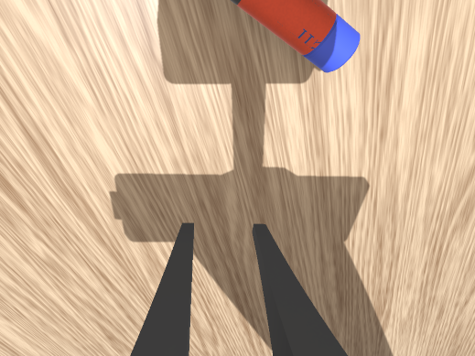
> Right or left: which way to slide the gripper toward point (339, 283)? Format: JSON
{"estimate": "right"}
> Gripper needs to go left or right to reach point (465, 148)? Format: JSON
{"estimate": "right"}
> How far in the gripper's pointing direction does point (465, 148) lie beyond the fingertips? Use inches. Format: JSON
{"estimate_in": 1.4}
